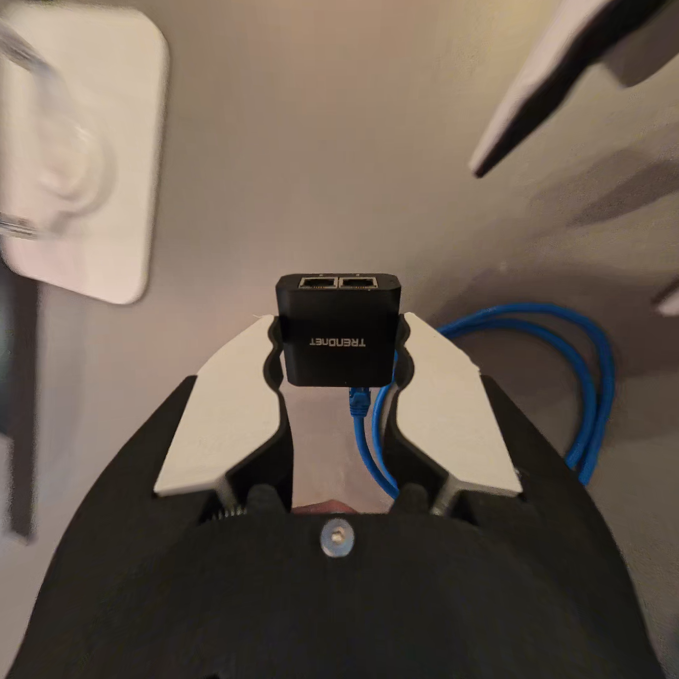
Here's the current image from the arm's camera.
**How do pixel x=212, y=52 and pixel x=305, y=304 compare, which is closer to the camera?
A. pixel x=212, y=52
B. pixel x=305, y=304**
B

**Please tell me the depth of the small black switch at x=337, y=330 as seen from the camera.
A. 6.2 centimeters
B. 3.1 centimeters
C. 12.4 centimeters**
C

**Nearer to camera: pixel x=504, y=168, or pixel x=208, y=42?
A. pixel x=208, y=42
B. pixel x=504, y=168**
B

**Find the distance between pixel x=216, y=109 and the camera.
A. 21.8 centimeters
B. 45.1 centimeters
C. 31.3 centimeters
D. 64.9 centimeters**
A

